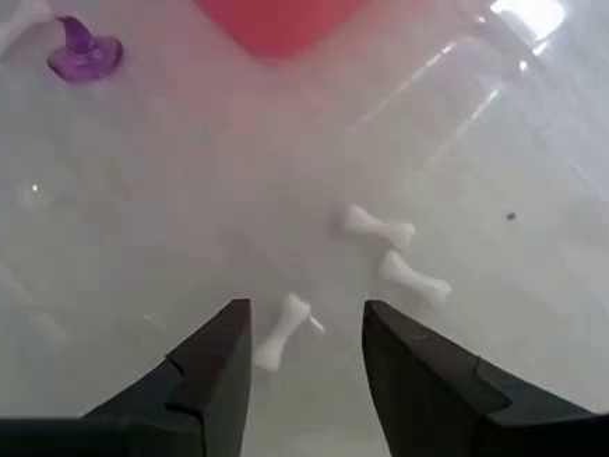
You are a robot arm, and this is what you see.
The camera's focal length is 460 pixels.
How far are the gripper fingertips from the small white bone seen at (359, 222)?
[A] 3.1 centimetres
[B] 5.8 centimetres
B
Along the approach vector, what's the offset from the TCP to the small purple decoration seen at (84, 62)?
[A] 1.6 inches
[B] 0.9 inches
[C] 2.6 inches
C
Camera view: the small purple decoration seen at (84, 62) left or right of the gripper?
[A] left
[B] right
A
